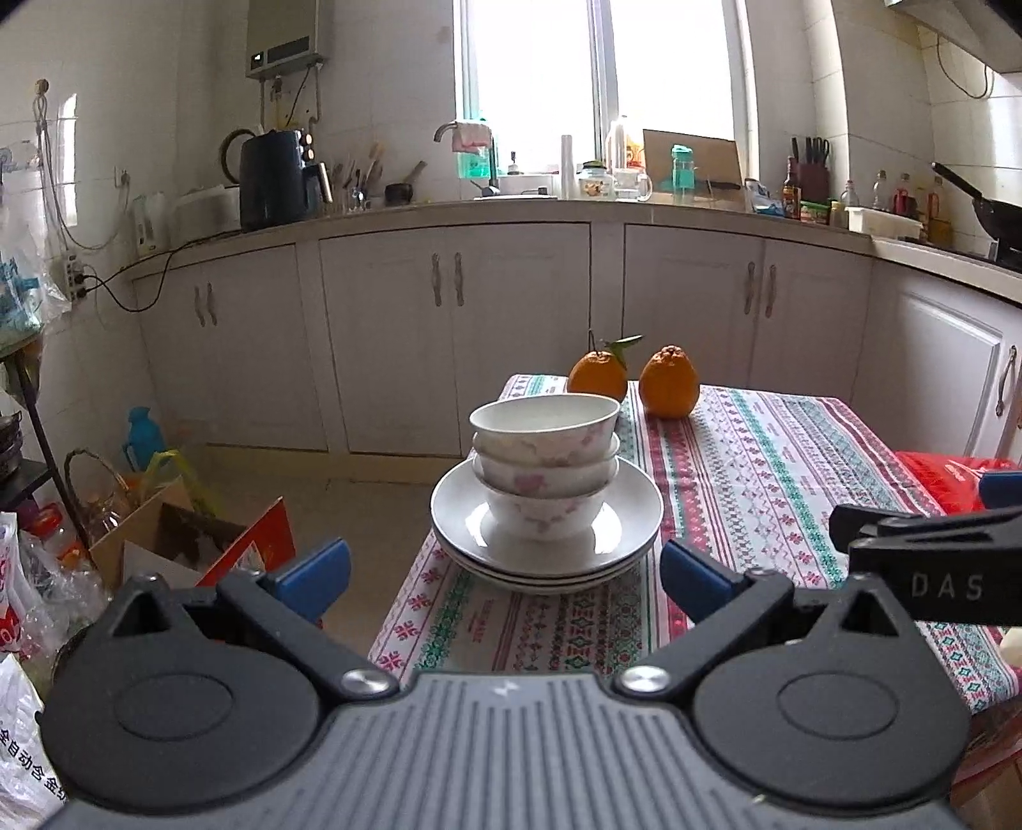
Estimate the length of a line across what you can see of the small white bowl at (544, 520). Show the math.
Actual span ≈ 8.2 cm
Edges: (485, 493), (594, 518)
Apparent span = √((594 - 485)² + (518 - 493)²) = 112 px
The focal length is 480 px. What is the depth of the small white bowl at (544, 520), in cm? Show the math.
Depth = focal length · actual span / apparent span = 480 · 8.2 / 112 = 35.1 cm
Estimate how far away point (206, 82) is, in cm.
129.2
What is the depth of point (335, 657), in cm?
6.3
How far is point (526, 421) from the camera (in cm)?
37.2
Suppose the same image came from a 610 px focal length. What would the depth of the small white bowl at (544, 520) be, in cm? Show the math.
Depth = focal length · actual span / apparent span = 610 · 8.2 / 112 = 44.7 cm
